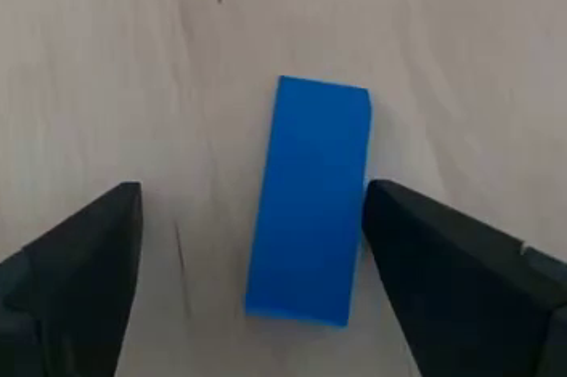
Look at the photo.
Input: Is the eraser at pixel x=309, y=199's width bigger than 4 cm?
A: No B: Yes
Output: A
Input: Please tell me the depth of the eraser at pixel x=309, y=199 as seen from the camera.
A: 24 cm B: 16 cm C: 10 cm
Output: C
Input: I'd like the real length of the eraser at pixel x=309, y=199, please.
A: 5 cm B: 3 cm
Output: A
